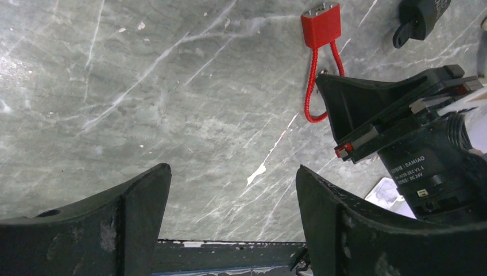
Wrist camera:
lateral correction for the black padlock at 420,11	right
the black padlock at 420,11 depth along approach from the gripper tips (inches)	7.8
